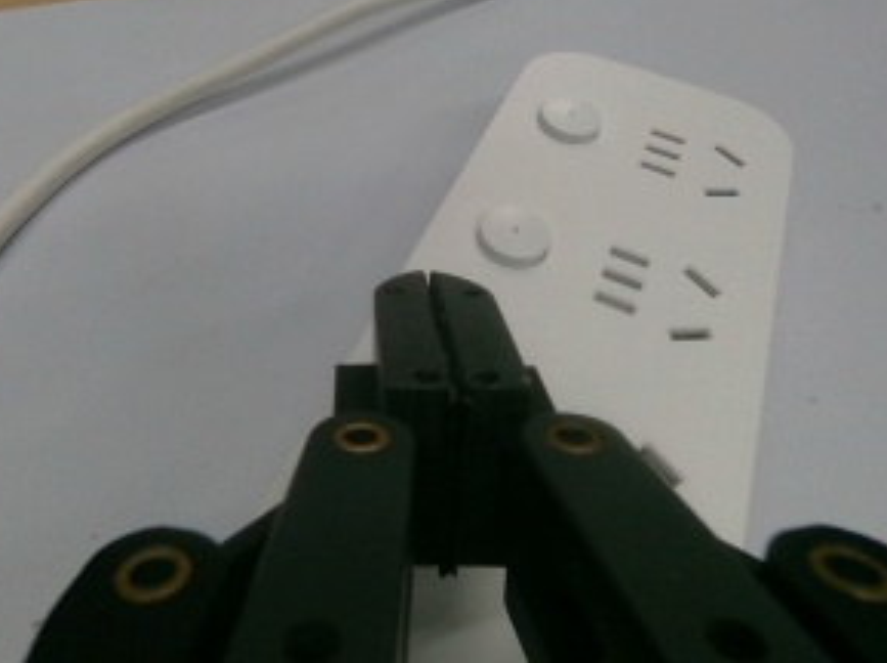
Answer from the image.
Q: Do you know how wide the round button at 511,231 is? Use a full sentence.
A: The round button at 511,231 measures 14 mm across.
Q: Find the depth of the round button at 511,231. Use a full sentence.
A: From where the picture was taken, the round button at 511,231 is about 132 mm away.
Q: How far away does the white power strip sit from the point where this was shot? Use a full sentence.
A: The camera is separated from the white power strip by 138 mm.
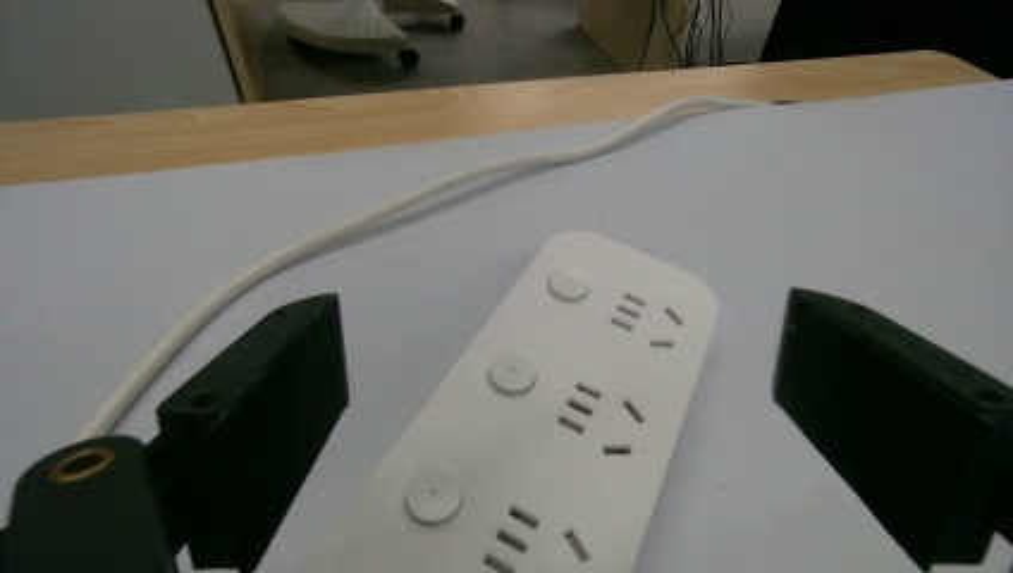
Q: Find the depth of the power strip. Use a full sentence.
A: From where the picture was taken, the power strip is about 134 mm away.
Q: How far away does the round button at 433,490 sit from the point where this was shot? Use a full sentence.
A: The camera is separated from the round button at 433,490 by 129 mm.
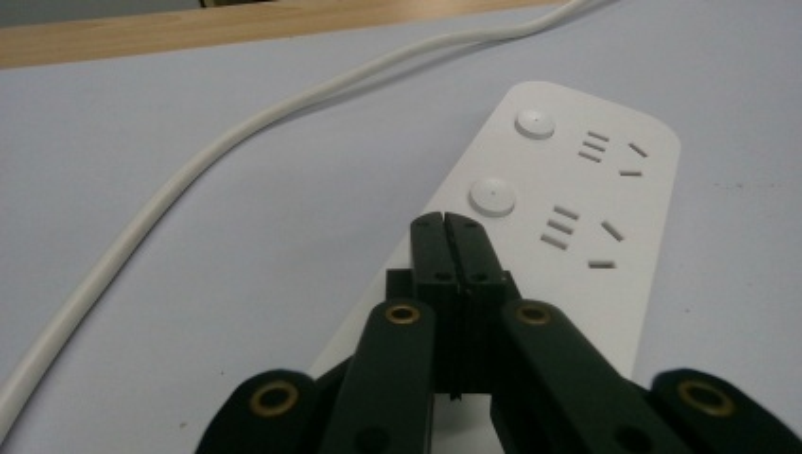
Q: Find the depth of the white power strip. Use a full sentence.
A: From where the picture was taken, the white power strip is about 136 mm away.
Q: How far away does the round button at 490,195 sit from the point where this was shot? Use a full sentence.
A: The camera is separated from the round button at 490,195 by 128 mm.
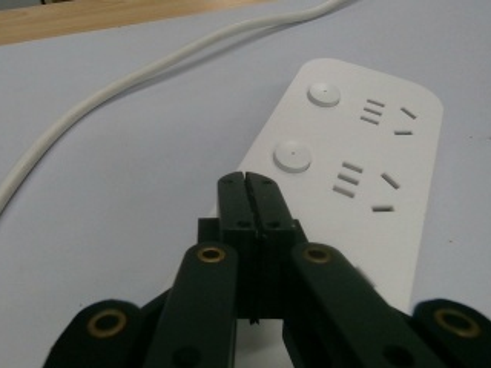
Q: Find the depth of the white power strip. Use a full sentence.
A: From where the picture was taken, the white power strip is about 134 mm away.
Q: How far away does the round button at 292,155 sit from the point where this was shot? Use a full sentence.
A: The camera is separated from the round button at 292,155 by 128 mm.
